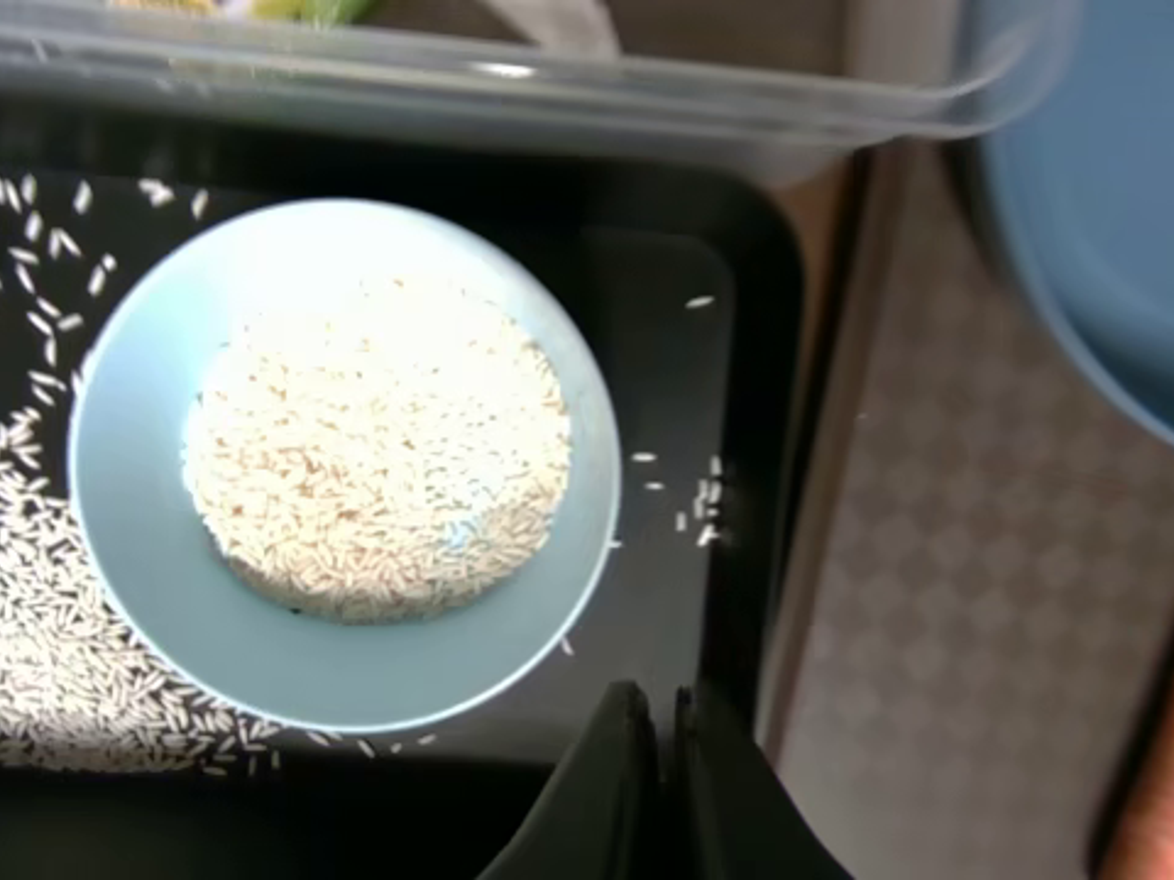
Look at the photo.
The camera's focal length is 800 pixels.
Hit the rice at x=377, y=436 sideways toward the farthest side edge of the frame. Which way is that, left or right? right
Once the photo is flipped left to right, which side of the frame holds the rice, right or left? right
